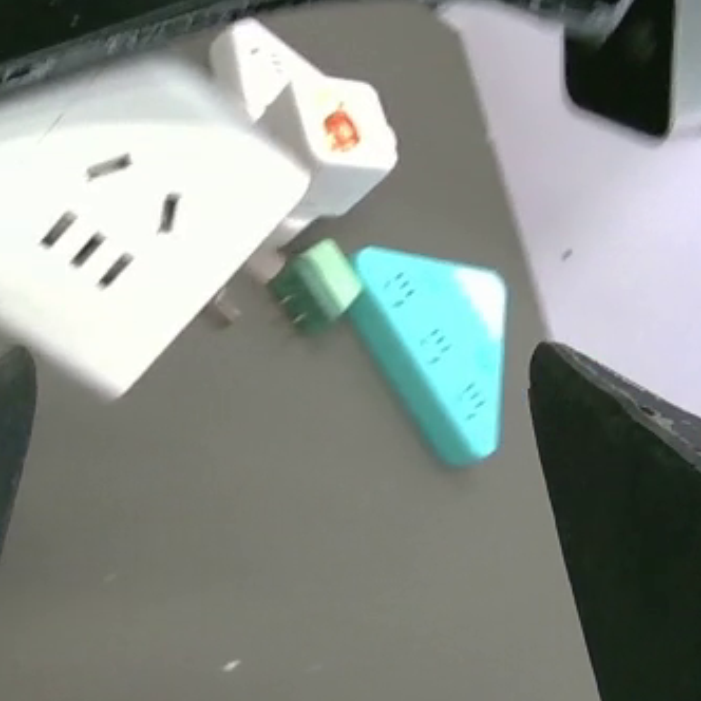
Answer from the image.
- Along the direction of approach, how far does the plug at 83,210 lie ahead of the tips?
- 1.9 centimeters
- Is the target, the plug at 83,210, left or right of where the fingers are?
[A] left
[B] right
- A
